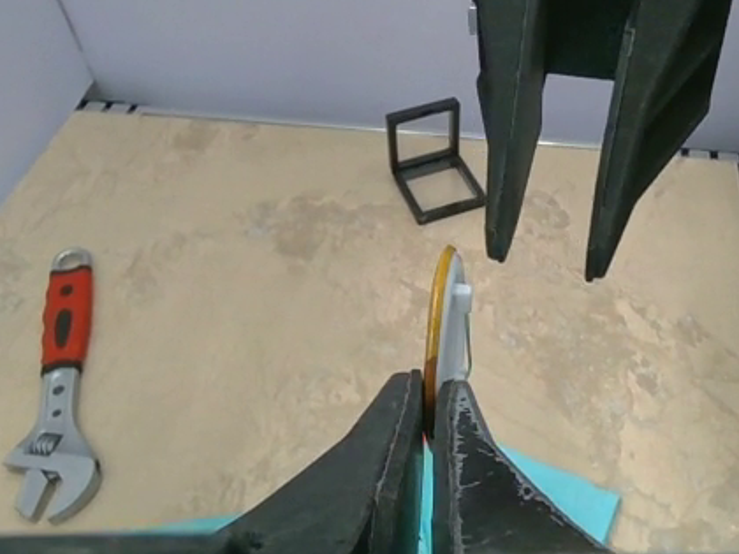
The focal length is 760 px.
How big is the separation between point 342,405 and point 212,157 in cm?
33.3

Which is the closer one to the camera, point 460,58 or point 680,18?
point 680,18

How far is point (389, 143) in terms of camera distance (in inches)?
27.87

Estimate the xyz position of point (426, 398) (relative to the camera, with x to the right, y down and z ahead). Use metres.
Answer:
(0.010, 0.021, 0.133)

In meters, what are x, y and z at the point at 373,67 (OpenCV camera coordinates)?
(0.007, -0.221, 0.806)

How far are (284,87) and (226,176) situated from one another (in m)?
0.149

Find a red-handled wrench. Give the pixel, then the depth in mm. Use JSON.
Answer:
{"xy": [57, 391], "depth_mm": 609}

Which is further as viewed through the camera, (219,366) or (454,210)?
(454,210)

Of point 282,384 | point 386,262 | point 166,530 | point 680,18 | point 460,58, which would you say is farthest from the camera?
point 460,58

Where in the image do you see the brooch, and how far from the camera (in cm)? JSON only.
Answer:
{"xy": [446, 324], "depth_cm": 14.9}

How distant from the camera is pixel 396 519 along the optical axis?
8.4cm

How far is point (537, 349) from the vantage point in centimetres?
59.5

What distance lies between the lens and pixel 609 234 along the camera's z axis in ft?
0.599

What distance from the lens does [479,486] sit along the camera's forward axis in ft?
0.293

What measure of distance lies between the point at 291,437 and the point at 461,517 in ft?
1.645

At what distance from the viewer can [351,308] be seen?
0.643m

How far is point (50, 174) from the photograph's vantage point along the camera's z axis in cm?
79.7

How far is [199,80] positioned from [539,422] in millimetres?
560

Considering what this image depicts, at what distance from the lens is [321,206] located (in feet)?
2.388
